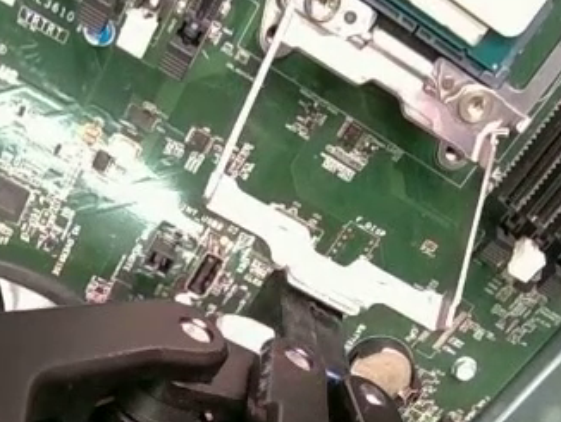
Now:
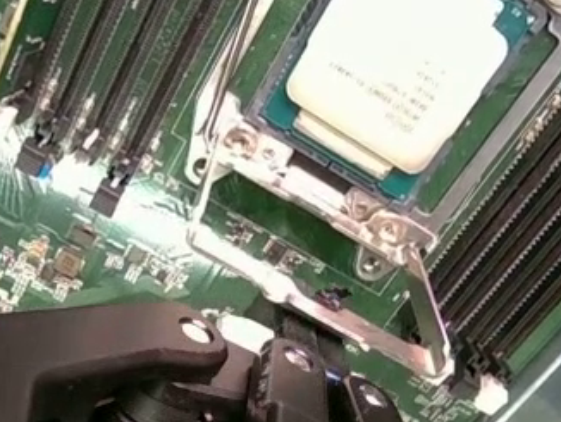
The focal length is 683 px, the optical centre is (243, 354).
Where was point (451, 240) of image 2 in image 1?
[546, 117]
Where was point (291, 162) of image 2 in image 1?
[376, 26]
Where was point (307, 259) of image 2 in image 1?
[384, 145]
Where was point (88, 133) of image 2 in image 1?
out of view
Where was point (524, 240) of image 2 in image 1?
out of view
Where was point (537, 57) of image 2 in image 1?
out of view
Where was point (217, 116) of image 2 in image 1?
out of view
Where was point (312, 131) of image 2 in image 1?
out of view
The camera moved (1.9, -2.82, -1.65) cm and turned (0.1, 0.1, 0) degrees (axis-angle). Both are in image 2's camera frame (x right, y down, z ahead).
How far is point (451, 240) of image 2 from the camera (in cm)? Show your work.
Same point in image 1: (546, 117)
Lens distortion: small
Without the rotation = (546, 117) rotated by (-0.1, -0.1, 0) degrees = (544, 119)
Disparity in y = 119 - 240 = -121 px
Pixels from centre = 119 - 354 = -235 px
Depth = (focal length * move down - pixels from centre * move ahead) / disparity = (683 * (-2.82) - (-235) * (-1.65)) / (-121) = (-1926.06 - 387.75) / (-121) = -2313.81 / (-121) = 19.1 cm
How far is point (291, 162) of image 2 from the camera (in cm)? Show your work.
Same point in image 1: (376, 26)
Lens distortion: small
Without the rotation = (376, 26) rotated by (-0.1, -0.1, 0) degrees = (375, 28)
Disparity in y = 28 - 162 = -134 px
Pixels from centre = 28 - 354 = -326 px
Depth = (focal length * move down - pixels from centre * move ahead) / disparity = (683 * (-2.82) - (-326) * (-1.65)) / (-134) = (-1926.06 - 537.9) / (-134) = -2463.96 / (-134) = 18.4 cm
